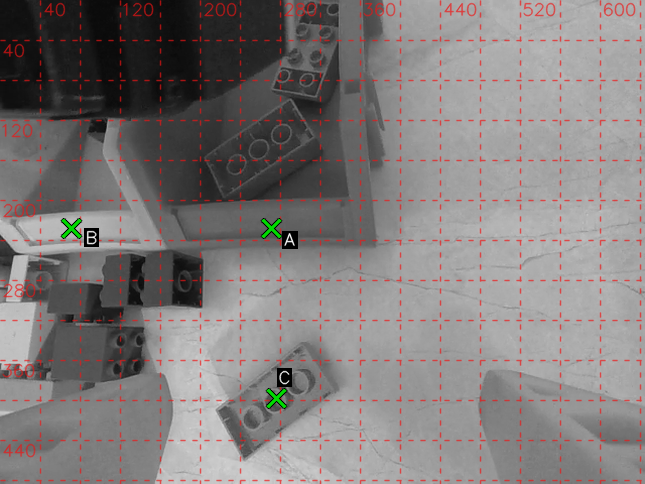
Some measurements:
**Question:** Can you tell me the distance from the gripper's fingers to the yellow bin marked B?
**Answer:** 219 mm

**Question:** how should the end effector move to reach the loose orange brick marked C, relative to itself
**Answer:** Left by 24 mm, down by 99 mm and forward by 88 mm

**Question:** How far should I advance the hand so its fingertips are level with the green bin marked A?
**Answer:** 118 mm

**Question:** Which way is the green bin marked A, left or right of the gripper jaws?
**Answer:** Left

